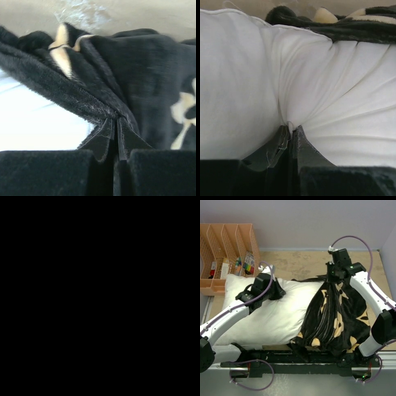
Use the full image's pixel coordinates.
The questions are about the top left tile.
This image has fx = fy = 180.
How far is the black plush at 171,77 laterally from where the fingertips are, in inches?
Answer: The side-to-side move that centers the gripper on the black plush at 171,77 is 3 in to the right.
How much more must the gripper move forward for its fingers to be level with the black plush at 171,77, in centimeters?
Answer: The black plush at 171,77 lies ahead of the gripper tips, along the gripper axis, by 8 cm.
